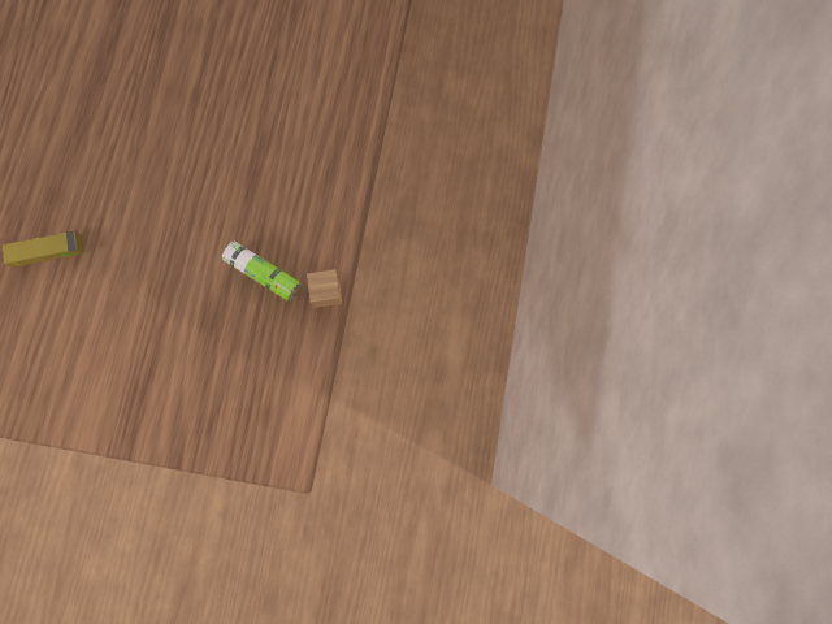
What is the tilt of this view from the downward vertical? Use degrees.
11
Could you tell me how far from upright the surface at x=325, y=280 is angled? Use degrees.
90
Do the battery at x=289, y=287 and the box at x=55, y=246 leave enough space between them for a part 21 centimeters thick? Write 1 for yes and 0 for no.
0
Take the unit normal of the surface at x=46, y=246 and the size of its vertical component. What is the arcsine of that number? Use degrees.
90
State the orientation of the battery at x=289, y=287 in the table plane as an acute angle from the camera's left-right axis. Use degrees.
32
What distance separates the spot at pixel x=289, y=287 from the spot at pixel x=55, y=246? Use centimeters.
19
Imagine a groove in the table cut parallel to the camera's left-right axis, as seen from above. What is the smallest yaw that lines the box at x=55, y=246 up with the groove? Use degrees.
12
